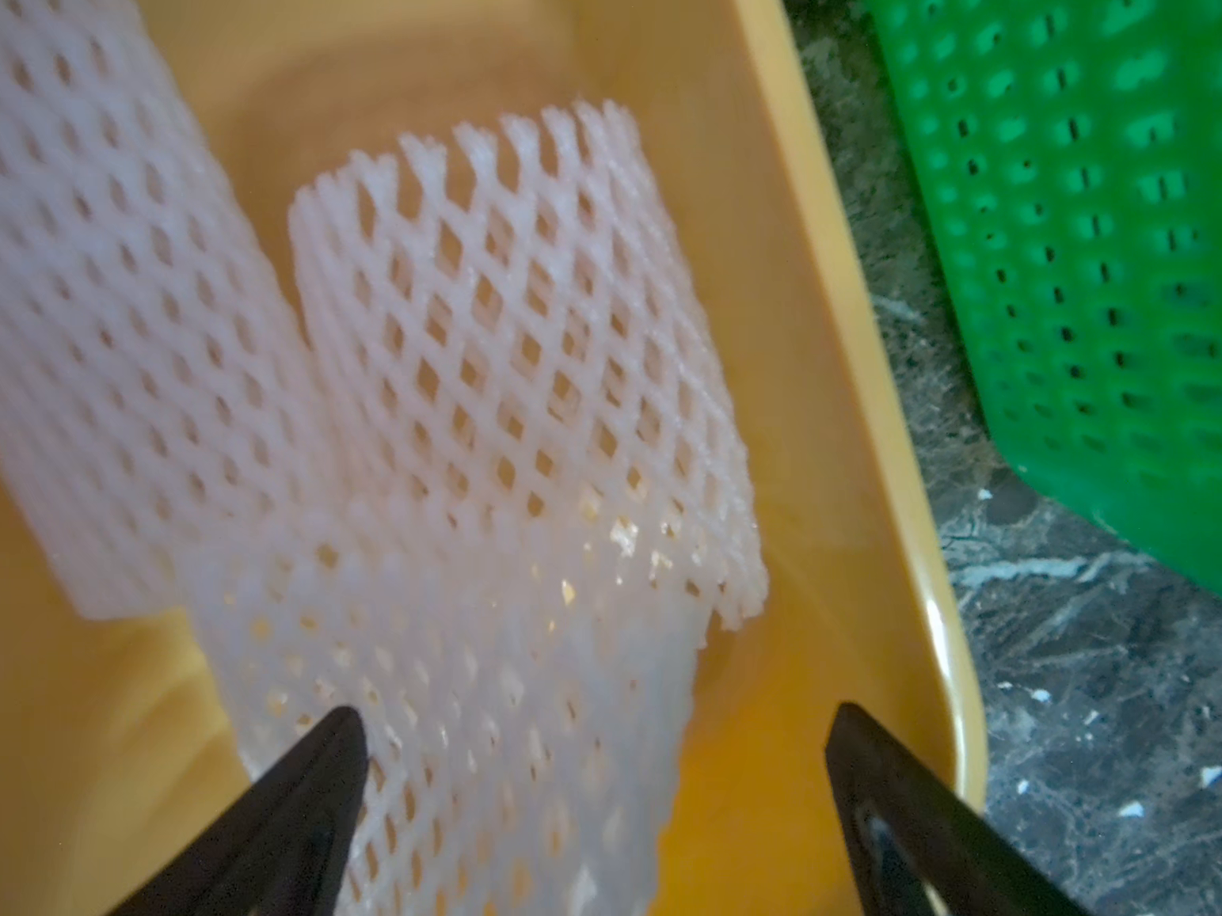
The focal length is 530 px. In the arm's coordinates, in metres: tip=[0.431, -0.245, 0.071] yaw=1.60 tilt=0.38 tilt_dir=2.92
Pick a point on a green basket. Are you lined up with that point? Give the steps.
Green basket: pixel (1120, 260)
Where the gripper would land: (573, 613)
Error right in the picture ≈ 0.079 m
Error up in the picture ≈ 0.076 m
Picture right, in the arm's axes = (cos(yaw), sin(yaw)) = (cos(1.60), sin(1.60)) = (-0.029, 1.000)
Picture up, in the arm's axes = (-sin(yaw), cos(yaw)) = (-1.000, -0.029)
Move = error right × picture right + error up × picture up = 0.079 × (-0.029, 1.000) + 0.076 × (-1.000, -0.029) = (-0.078, 0.077) m
Goal = tip + move = (0.431, -0.245) + (-0.078, 0.077) = (0.353, -0.168) m
Length of the move = √((-0.078)² + 0.077²) = 0.110 m
Lined up (within 0.02 m)? 0.110 ≥ 0.02, so no
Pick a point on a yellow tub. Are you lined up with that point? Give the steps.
Yellow tub: pixel (942, 629)
Where the gripper would land: (573, 613)
Error right in the picture ≈ 0.052 m
Error up in the picture ≈ 0.024 m (measured parallel to the ground, though from here the point appears below the landing spot)
Picture right, in the arm's axes = (cos(yaw), sin(yaw)) = (cos(1.60), sin(1.60)) = (-0.029, 1.000)
Picture up, in the arm's axes = (-sin(yaw), cos(yaw)) = (-1.000, -0.029)
Move = error right × picture right + error up × picture up = 0.052 × (-0.029, 1.000) + 0.024 × (-1.000, -0.029) = (-0.026, 0.051) m
Goal = tip + move = (0.431, -0.245) + (-0.026, 0.051) = (0.405, -0.194) m
Length of the move = √((-0.026)² + 0.051²) = 0.057 m
Lined up (within 0.02 m)? 0.057 ≥ 0.02, so no
